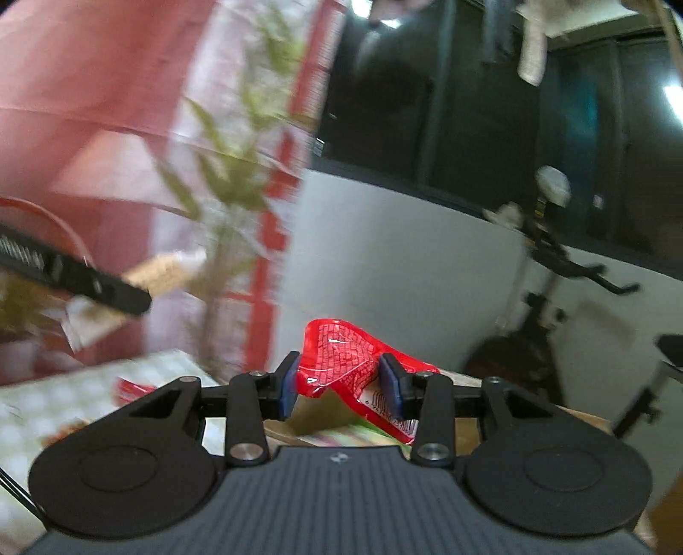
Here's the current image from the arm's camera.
Which is the more distant of the curtain at <106, 106> and the spot at pixel <340, 307>?

The spot at pixel <340, 307>, it's more distant.

How much is the distance from the curtain at <106, 106> to the spot at pixel <550, 70> in metres? Round it.

Close to 2.22 m.

What's the depth to the spot at pixel <392, 36> in metres? Round it.

Roughly 1.17 m.

The spot at pixel <550, 70> is how far from the camera in metres? Round it.

About 1.34 m from the camera.

